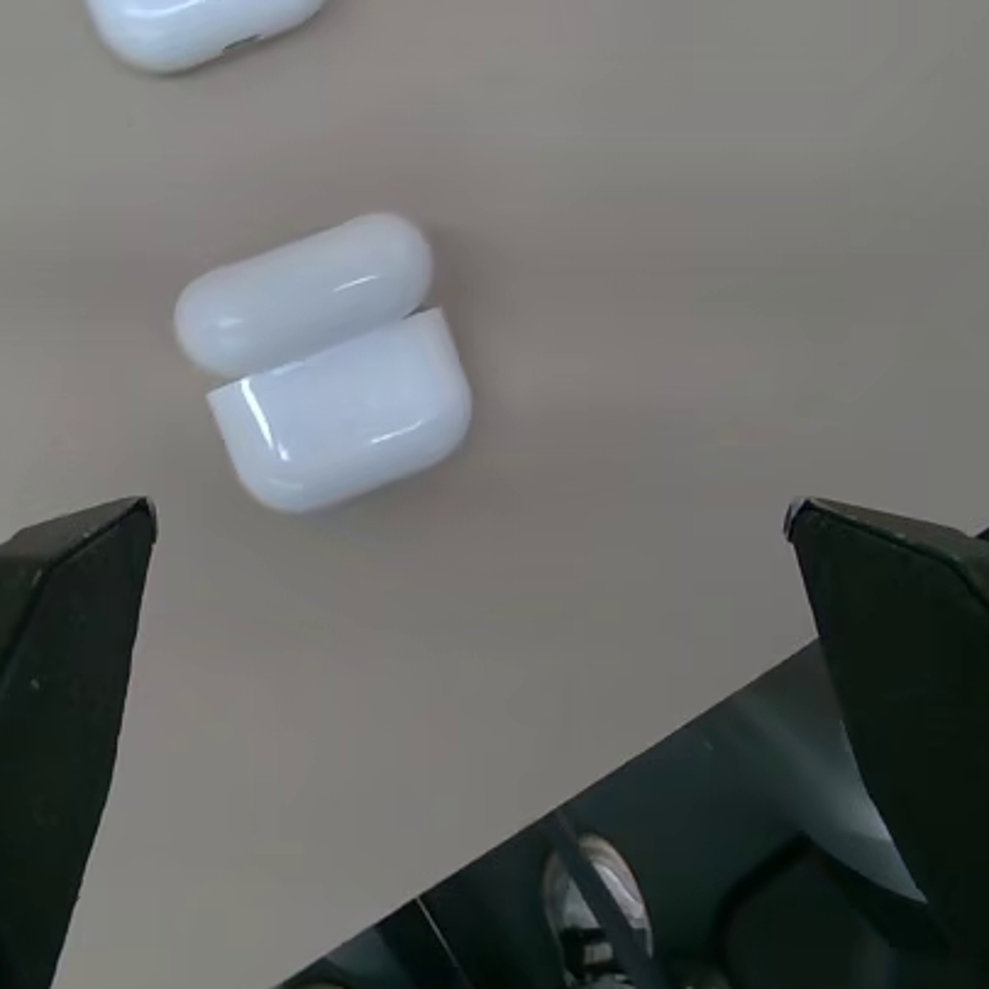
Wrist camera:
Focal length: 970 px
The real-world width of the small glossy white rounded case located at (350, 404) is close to 5 centimetres.
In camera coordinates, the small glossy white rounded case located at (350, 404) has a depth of 18 centimetres.
